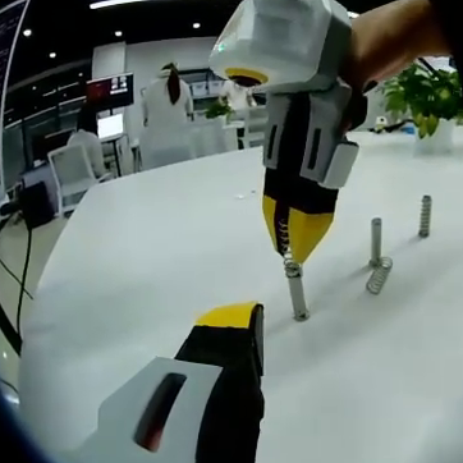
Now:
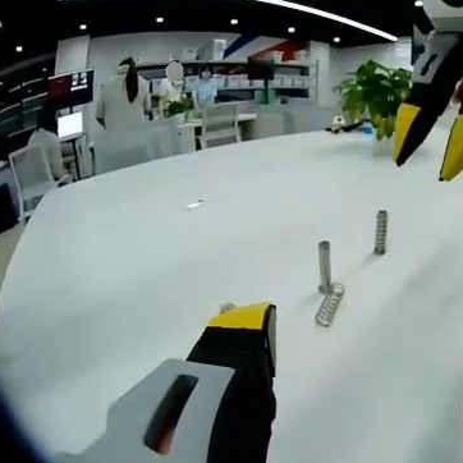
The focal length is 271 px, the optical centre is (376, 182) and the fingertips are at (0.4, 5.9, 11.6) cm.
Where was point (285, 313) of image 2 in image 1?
[338, 282]
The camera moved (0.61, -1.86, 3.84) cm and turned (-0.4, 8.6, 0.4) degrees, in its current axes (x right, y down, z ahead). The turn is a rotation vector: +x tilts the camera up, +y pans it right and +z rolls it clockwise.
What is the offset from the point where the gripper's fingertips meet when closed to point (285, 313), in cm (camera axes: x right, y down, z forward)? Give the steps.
Match in image 1: (338, 282)
Lens distortion: too large to triangulate
Depth by eye ≈ 22.7 cm
Right of the camera ≈ -8.7 cm
Down from the camera ≈ 12.5 cm
From the fingertips = (right, down, depth) - fingertips = (-8.7, 12.5, 22.7) - (0.4, 5.9, 11.6) = (-9.1, 6.6, 11.1) cm
Between the fingers? no
